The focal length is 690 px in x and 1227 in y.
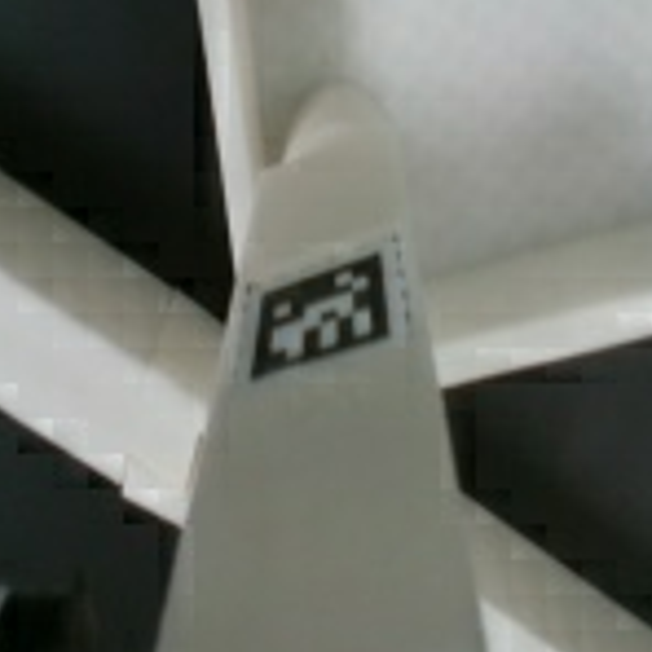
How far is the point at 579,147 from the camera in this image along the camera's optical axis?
0.184 metres

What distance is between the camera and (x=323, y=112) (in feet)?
0.567

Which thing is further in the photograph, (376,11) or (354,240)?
(376,11)

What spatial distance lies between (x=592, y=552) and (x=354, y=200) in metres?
0.127

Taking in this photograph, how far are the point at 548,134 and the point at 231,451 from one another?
0.127 meters

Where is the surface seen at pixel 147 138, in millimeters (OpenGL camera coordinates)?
(-49, 29, -190)

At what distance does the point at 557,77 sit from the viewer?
0.590 feet

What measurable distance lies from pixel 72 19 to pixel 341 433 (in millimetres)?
132

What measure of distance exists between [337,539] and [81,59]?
142mm

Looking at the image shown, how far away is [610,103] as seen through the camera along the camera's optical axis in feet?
0.593

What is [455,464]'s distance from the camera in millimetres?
211

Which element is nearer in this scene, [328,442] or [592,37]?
[328,442]

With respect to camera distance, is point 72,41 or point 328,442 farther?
point 72,41

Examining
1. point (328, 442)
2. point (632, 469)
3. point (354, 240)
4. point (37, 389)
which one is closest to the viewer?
point (328, 442)

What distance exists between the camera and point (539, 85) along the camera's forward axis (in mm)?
180

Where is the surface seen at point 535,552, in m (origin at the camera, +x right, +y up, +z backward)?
(0.064, -0.039, -0.212)

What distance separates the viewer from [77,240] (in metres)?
0.190

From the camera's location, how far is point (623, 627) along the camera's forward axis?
213mm

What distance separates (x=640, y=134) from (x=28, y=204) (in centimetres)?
16.4

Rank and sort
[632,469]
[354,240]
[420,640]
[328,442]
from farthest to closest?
[632,469], [354,240], [328,442], [420,640]

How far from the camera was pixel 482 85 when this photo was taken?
0.181m

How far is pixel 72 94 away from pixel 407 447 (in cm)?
14.0

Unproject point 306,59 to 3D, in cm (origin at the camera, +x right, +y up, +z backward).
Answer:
(-0.5, 3.9, -18.0)
